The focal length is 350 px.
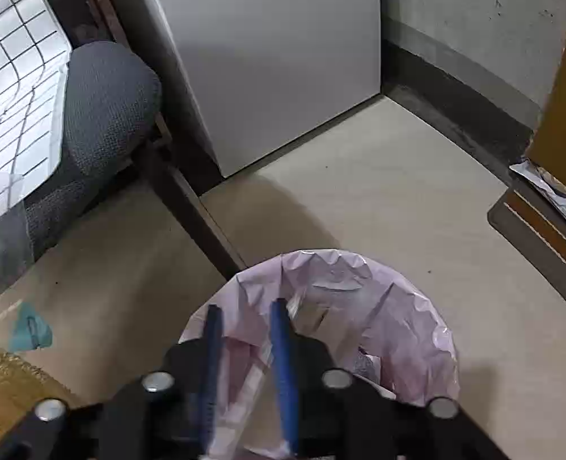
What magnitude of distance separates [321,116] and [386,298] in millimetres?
588

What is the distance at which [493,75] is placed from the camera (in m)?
0.638

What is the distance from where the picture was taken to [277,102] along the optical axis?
71.9 cm

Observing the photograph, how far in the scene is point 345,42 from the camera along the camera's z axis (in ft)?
2.318

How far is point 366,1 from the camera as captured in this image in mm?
653

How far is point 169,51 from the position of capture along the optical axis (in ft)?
1.724

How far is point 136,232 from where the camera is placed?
2.529ft

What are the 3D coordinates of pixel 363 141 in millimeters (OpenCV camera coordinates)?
(201, -217, 832)

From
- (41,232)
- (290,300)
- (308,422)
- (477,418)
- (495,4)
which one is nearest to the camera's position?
(308,422)

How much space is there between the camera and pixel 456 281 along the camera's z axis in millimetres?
605

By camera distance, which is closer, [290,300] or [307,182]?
[290,300]

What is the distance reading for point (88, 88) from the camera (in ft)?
0.835

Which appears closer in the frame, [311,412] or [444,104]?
[311,412]

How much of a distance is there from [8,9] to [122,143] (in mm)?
383

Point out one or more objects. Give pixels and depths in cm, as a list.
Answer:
- pink liner [357, 265]: 34.9 cm
- grey chair [108, 98]: 23.7 cm
- white fridge [260, 7]: 53.5 cm

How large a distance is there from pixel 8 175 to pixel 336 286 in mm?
343

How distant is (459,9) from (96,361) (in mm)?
1089

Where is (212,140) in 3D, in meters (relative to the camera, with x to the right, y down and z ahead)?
(-0.142, -0.183, 0.688)
